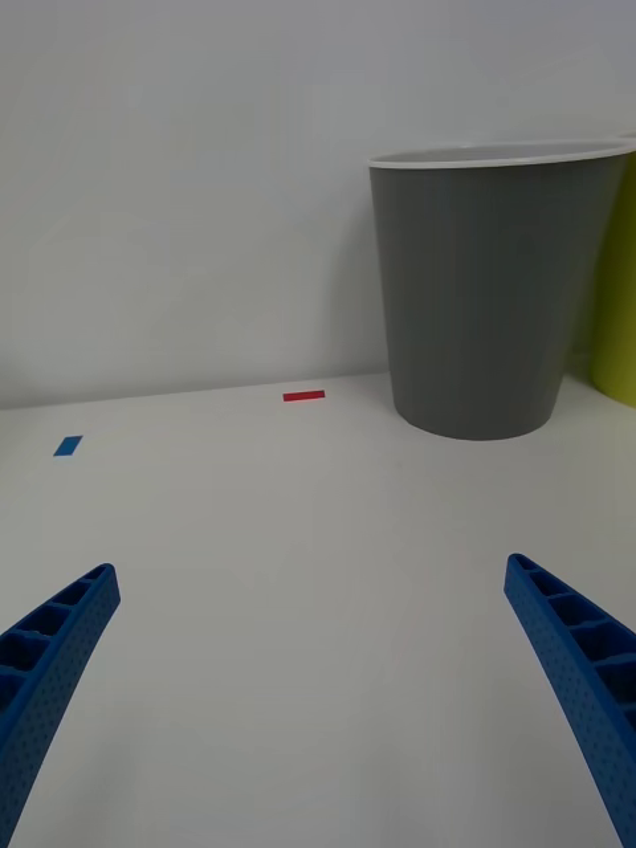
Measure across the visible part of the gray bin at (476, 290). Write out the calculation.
Real size ≈ 27.7 cm
Opposite edges: (501, 144), (529, 431)
Apparent size = √((529 − 501)² + (431 − 144)²) = 288 px
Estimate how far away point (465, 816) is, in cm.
21.8
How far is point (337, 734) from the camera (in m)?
0.252
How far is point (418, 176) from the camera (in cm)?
36.4
